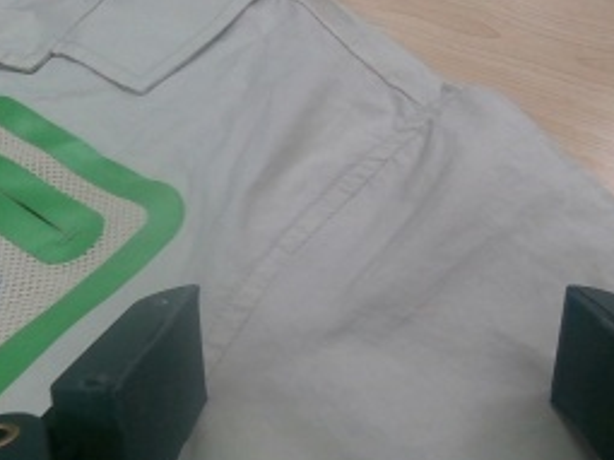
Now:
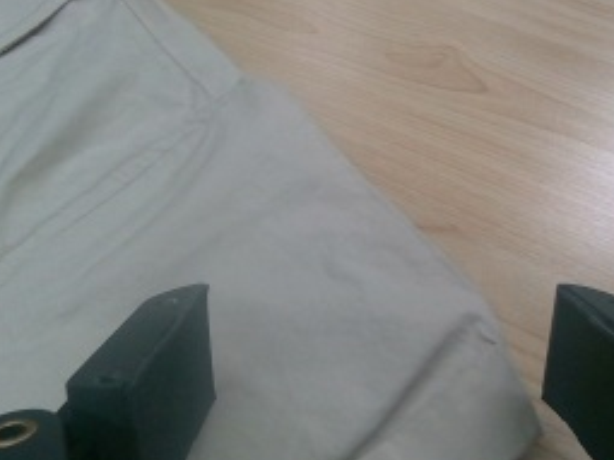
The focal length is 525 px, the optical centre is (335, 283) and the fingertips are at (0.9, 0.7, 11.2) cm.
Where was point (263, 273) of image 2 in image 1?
[525, 290]
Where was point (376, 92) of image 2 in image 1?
[580, 99]
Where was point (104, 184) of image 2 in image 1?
[331, 194]
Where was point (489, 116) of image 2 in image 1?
out of view
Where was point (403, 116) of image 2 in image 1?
out of view
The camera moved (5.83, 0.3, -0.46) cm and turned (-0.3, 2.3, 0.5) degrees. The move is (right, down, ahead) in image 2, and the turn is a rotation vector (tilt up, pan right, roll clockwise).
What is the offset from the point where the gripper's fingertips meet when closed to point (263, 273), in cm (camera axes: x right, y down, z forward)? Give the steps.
Match in image 1: (525, 290)
Lens distortion: small
Without the rotation = (525, 290) rotated by (0.3, -2.3, -0.5) degrees = (502, 286)
Shift in x = 502 - 263 = 239 px
Pixels from centre = 502 - 335 = 167 px
Depth = (focal length * move right - pixels from centre * move ahead) / shift = (525 * 5.83 - 167 * (-0.46)) / 239 = (3060.75 - (-76.82)) / 239 = 3137.57 / 239 = 13.1 cm
Right of the camera = (x - centre x) * depth / focal length = (263 - 335) * 13.1 / 525 = -1.8 cm
Down from the camera = (y - centre y) * depth / focal length = (273 - 283) * 13.1 / 525 = -0.2 cm
Offset = (right, down, depth) - fingertips = (-1.8, -0.2, 13.1) - (0.9, 0.7, 11.2) = (-2.7, -0.9, 1.9) cm
Between the fingers? no
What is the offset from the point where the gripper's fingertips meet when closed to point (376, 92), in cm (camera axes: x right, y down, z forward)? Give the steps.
Match in image 1: (580, 99)
Lens distortion: small
Without the rotation = (580, 99) rotated by (0.3, -2.3, -0.5) degrees = (554, 97)
Shift in x = 554 - 376 = 178 px
Pixels from centre = 554 - 335 = 219 px
Depth = (focal length * move right - pixels from centre * move ahead) / shift = (525 * 5.83 - 219 * (-0.46)) / 178 = (3060.75 - (-100.74)) / 178 = 3161.49 / 178 = 17.8 cm
Right of the camera = (x - centre x) * depth / focal length = (376 - 335) * 17.8 / 525 = 1.4 cm
Down from the camera = (y - centre y) * depth / focal length = (92 - 283) * 17.8 / 525 = -6.5 cm
Offset = (right, down, depth) - fingertips = (1.4, -6.5, 17.8) - (0.9, 0.7, 11.2) = (0.5, -7.2, 6.6) cm
Between the fingers? no
